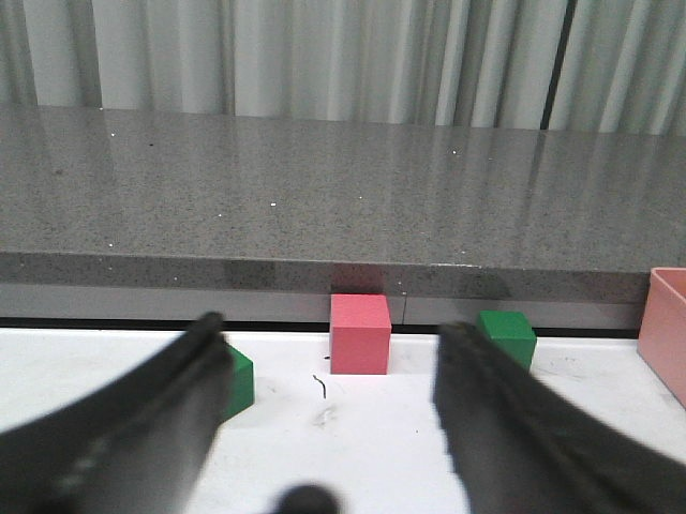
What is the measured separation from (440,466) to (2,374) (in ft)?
1.40

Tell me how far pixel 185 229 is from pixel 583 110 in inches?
37.44

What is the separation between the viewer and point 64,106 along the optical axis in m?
1.11

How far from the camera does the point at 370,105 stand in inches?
45.84

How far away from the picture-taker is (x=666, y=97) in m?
1.16

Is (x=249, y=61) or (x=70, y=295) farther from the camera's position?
(x=249, y=61)

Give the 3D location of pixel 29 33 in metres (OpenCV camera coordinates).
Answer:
(-0.612, -0.389, 1.031)

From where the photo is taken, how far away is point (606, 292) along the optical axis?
0.59m

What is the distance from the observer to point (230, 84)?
1139mm

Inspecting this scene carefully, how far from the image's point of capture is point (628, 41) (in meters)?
1.10

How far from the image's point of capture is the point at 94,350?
56.1cm

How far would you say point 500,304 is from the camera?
1.965 ft

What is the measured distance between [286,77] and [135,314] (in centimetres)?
69.0

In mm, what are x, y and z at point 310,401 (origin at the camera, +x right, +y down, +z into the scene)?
(-32, 162, 509)

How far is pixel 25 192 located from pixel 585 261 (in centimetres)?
70.0

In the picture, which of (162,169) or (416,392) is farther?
(162,169)

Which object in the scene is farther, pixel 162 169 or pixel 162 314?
pixel 162 169

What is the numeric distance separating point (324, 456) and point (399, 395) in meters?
0.10

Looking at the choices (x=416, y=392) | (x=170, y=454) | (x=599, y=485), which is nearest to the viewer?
(x=599, y=485)

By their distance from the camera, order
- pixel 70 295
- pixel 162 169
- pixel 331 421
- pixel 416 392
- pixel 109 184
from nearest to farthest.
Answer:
pixel 331 421, pixel 416 392, pixel 70 295, pixel 109 184, pixel 162 169

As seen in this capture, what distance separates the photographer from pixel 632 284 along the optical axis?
0.59m

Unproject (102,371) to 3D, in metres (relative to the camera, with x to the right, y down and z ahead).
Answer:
(-0.243, 0.139, 0.532)

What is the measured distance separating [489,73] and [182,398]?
1.15m
